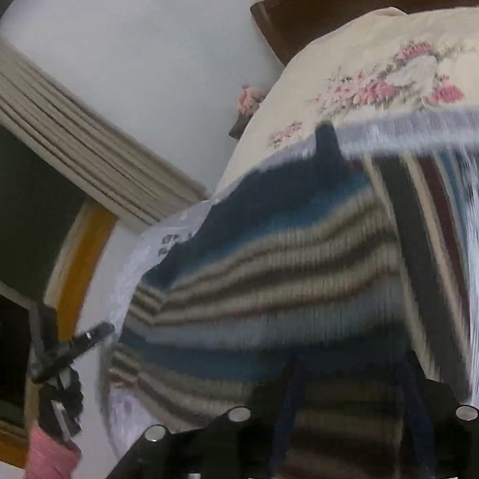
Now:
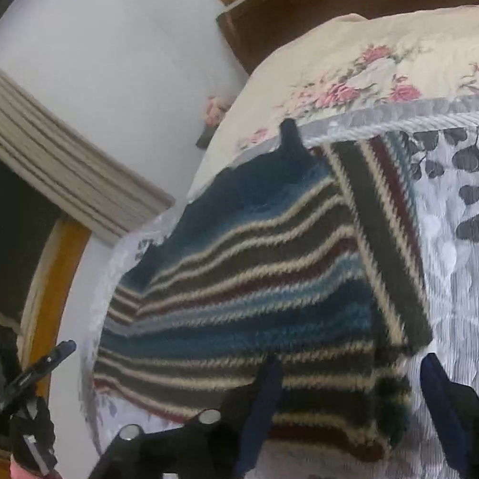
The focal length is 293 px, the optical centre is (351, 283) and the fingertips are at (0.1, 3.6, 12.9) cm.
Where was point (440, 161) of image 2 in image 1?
out of view
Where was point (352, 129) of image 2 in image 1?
[396, 140]
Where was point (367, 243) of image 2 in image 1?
[408, 275]
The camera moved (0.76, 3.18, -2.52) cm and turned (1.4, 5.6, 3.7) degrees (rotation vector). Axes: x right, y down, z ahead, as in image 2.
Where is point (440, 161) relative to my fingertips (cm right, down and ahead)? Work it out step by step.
Match in image 1: out of view, so can't triangulate
Depth ~ 23.6 cm
Right of the camera ~ 7.9 cm
Down from the camera ~ -10.8 cm
Offset = (right, down, depth) - fingertips = (7.9, -10.8, 23.6) - (0.1, 3.6, 12.9) = (7.8, -14.4, 10.7) cm
Would closing now pinch that exact spot? no
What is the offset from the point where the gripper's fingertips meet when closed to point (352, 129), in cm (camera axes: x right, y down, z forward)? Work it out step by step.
Match in image 1: (396, 140)
Lens distortion: too large to triangulate
Depth ~ 26.7 cm
Right of the camera ~ 0.1 cm
Down from the camera ~ -15.6 cm
Offset = (right, down, depth) - fingertips = (0.1, -15.6, 26.7) - (0.1, 3.6, 12.9) = (0.0, -19.2, 13.8) cm
Would closing now pinch that exact spot? no
